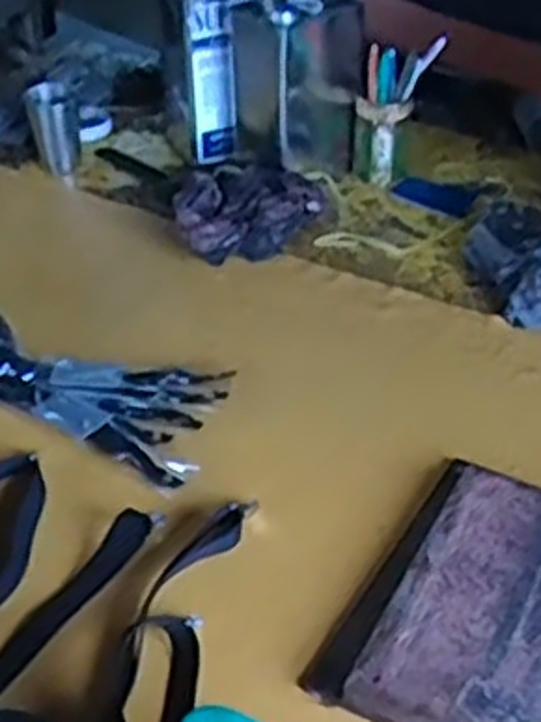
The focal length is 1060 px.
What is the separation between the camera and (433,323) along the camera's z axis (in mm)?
1159

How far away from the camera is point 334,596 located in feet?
2.931

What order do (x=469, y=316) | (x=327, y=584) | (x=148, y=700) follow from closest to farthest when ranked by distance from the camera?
(x=148, y=700), (x=327, y=584), (x=469, y=316)

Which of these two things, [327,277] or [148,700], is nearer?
[148,700]

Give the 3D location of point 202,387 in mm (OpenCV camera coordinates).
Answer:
(-68, 27, 1080)

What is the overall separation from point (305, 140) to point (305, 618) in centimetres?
79.1

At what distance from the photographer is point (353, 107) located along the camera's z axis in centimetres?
139.9

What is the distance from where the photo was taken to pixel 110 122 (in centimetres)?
151.3

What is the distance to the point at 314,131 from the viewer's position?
1.449 metres

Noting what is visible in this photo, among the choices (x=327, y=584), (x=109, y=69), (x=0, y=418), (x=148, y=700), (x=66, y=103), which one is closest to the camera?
(x=148, y=700)

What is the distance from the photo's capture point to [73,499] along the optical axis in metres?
0.964

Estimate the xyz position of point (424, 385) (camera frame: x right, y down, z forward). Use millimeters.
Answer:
(162, 26, 1111)

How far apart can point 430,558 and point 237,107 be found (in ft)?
2.486

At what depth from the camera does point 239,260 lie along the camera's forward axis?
1.295 metres

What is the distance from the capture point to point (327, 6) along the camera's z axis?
1.355 meters

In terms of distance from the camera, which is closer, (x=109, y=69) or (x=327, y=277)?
(x=327, y=277)

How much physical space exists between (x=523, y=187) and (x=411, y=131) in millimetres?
180

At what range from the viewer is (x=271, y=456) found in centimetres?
100.3

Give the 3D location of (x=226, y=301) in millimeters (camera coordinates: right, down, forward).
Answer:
(-49, -67, 1213)

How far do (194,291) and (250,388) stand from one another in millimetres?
205

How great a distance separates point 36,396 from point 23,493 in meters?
0.129

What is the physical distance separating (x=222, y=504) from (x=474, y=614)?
0.252 metres

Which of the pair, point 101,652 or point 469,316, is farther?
point 469,316
